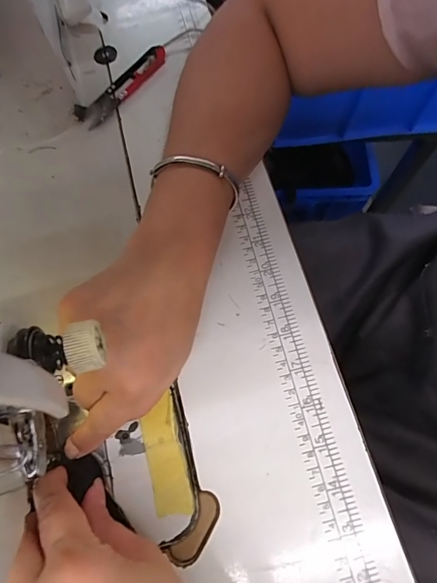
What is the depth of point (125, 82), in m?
0.35
